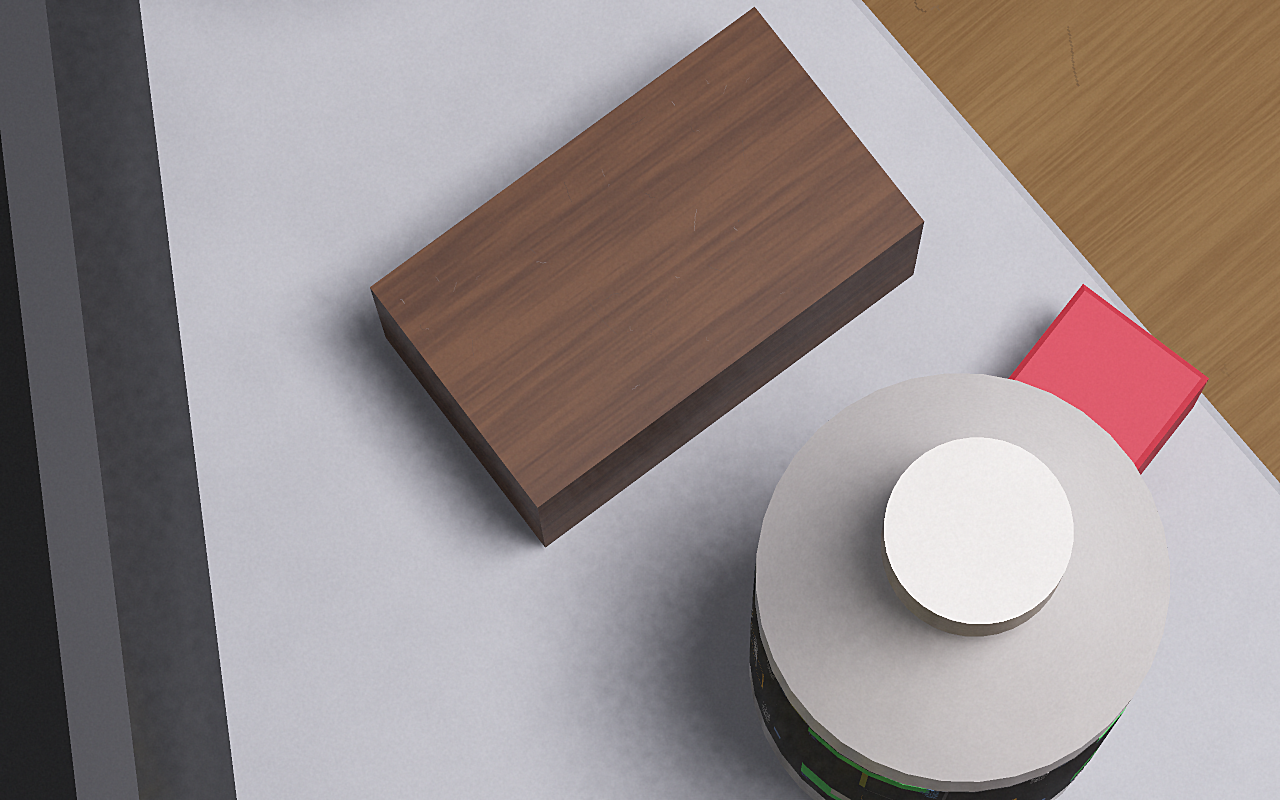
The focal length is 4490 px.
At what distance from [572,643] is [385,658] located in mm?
36

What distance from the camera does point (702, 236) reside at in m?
0.82

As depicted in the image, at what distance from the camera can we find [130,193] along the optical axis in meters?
0.80

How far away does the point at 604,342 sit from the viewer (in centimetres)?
81.8

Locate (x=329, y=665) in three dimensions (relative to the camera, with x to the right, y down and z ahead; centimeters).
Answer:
(-5.9, 5.0, 85.0)

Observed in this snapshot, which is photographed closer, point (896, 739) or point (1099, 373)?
point (896, 739)

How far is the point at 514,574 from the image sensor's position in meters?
0.85

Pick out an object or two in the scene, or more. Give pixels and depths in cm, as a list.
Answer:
- block (649, 276): 82.1 cm

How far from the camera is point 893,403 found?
0.75 meters

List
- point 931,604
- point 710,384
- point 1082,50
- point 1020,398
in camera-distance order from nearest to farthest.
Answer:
point 931,604 → point 1020,398 → point 710,384 → point 1082,50

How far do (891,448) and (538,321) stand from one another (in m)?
0.10

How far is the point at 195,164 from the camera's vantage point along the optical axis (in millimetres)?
870

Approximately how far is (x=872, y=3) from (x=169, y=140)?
33.39 inches

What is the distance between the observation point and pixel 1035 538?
70.9 centimetres

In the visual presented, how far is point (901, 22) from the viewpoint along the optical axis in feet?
5.55

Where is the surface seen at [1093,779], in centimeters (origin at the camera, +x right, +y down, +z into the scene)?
(8.5, 7.1, 84.3)

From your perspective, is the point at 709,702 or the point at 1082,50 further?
the point at 1082,50

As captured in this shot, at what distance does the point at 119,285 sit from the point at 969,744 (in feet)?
0.53
